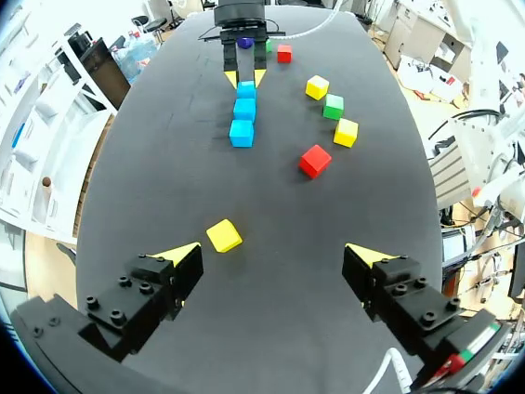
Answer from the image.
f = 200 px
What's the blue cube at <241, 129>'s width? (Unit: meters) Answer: 0.036 m
